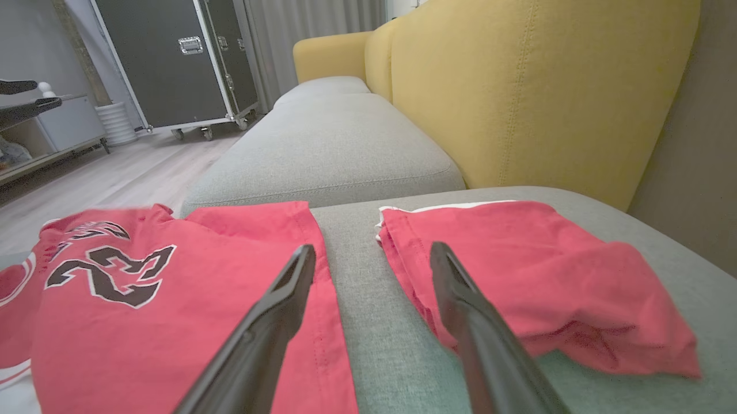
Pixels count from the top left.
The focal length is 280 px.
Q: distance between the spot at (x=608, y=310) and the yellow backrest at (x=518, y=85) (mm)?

Roughly 398mm

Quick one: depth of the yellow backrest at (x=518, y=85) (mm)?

Roughly 419mm

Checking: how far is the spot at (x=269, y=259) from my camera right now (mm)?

Roughly 234mm

